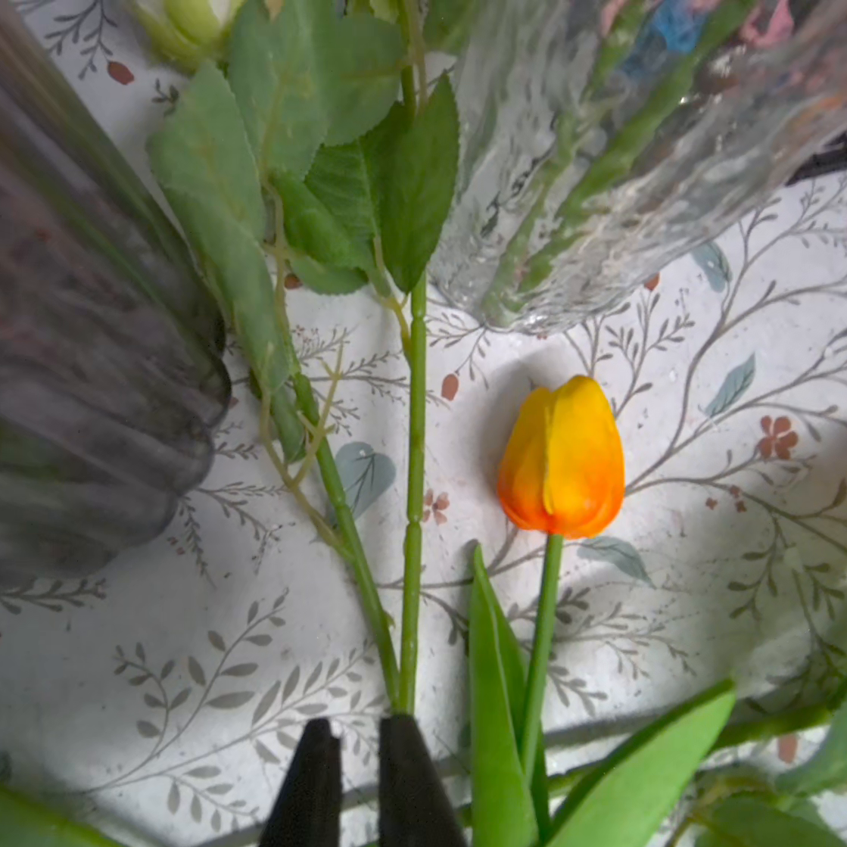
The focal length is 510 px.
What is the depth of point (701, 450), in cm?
17.3
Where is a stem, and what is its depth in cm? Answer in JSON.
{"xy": [552, 540], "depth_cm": 14.8}
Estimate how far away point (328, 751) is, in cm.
8.4
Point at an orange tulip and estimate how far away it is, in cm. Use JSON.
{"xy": [562, 468], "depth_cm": 13.9}
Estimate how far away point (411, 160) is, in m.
0.14
